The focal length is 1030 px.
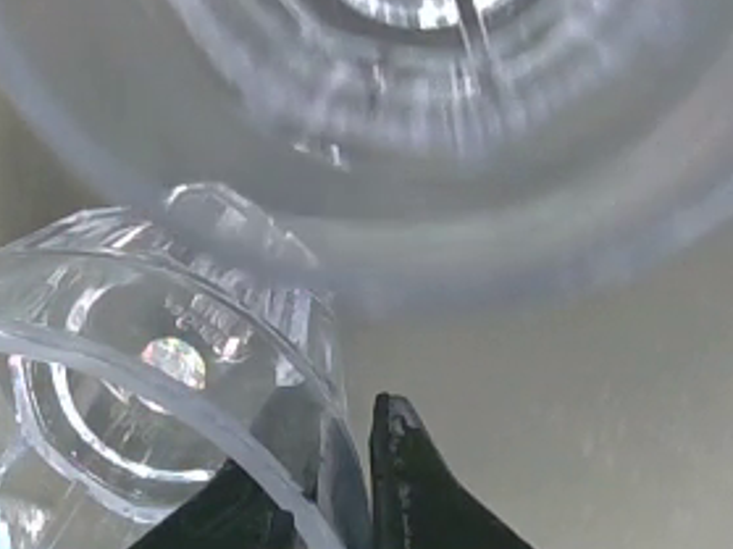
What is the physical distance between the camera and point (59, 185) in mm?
185

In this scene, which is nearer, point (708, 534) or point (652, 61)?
point (652, 61)

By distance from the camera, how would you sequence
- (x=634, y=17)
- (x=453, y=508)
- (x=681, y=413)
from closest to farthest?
(x=453, y=508)
(x=634, y=17)
(x=681, y=413)

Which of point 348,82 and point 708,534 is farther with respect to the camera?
point 708,534

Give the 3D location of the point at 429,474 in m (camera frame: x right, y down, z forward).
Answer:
(0.007, 0.022, 0.111)

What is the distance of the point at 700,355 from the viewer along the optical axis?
0.612 feet

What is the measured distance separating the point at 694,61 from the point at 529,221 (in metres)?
0.038

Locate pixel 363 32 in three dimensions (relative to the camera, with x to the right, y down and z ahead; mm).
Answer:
(-1, -41, 174)

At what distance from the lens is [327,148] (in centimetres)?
18.0

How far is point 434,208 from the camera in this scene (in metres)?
0.182

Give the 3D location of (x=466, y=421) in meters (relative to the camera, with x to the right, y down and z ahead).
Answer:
(0.019, 0.028, 0.194)

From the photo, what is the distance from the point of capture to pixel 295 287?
186 mm

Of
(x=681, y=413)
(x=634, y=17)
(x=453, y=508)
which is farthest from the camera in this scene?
(x=681, y=413)

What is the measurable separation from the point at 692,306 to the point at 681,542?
0.158 ft

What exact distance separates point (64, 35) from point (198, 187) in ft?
0.115

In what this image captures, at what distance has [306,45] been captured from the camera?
0.175 m

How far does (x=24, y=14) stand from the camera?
17.7 cm

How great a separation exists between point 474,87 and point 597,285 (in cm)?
4.1

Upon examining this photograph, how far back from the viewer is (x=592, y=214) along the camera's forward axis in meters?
0.180

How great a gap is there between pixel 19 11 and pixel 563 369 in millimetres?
116

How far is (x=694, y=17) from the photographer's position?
6.66 inches

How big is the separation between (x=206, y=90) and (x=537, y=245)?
0.064 meters

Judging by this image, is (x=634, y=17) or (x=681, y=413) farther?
(x=681, y=413)
